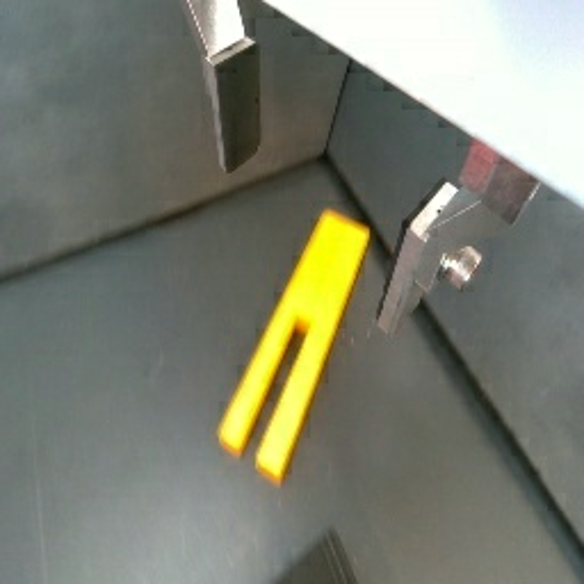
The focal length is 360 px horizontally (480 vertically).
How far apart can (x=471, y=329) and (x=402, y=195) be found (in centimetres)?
8.9

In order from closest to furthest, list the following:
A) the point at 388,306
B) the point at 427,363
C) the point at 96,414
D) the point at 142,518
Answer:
the point at 388,306, the point at 142,518, the point at 96,414, the point at 427,363

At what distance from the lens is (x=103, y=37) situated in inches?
9.72

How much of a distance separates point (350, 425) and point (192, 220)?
0.169m

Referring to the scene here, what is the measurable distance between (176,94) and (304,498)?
230 millimetres

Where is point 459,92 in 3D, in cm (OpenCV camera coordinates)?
(3.3, -2.9, 6.8)

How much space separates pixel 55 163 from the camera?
0.247 m

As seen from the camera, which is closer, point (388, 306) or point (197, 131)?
point (388, 306)

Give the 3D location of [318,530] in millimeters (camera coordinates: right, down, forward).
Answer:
(18, 94, 189)

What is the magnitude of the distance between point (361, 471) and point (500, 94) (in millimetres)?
175

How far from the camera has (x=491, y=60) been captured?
62 mm

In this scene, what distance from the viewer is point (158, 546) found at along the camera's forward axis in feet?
0.600

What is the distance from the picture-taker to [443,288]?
240 mm

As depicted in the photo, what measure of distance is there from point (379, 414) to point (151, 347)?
149mm

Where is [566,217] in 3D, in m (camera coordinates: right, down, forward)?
(0.162, -0.033, 0.204)

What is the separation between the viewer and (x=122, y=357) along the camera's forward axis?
0.754ft

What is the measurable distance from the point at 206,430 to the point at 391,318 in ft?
0.423

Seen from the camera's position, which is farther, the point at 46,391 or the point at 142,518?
the point at 46,391

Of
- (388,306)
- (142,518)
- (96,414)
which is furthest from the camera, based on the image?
(96,414)

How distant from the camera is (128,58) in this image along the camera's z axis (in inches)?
9.99

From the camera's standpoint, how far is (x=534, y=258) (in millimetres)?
211

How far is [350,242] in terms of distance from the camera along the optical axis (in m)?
0.261

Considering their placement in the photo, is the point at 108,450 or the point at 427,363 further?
the point at 427,363
